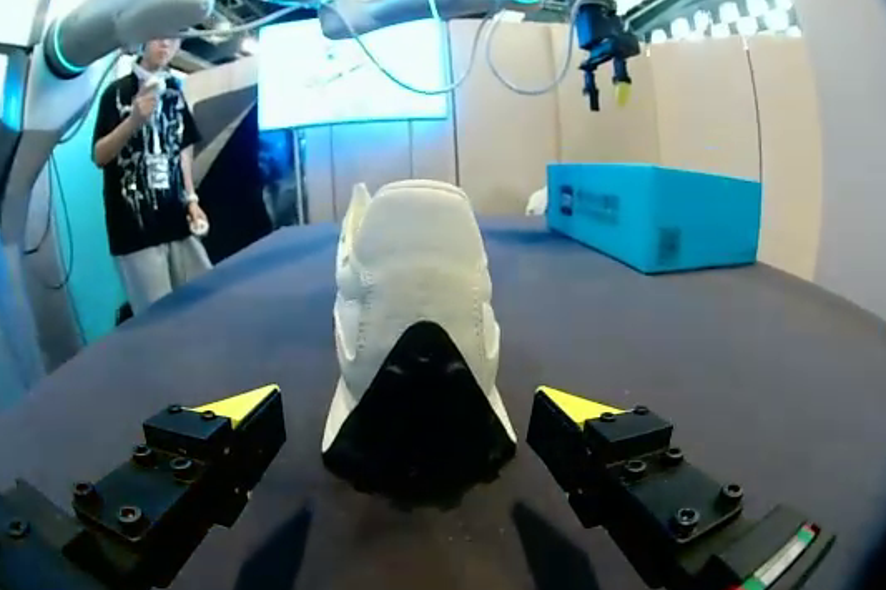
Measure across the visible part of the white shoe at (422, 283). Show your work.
True span ~ 8.5 cm
Edges: (419, 422), (425, 181)
Span in the image = sqrt((425 - 419)**2 + (422 - 181)**2) = 241 px
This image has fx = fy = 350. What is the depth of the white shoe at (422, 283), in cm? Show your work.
Depth = focal length * true span / span in the image = 350 * 8.5 / 241 = 12.3 cm
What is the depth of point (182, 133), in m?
1.10
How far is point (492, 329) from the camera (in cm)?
12.9
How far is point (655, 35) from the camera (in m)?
3.30
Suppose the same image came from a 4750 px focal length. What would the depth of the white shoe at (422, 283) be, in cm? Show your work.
Depth = focal length * true span / span in the image = 4750 * 8.5 / 241 = 167.5 cm
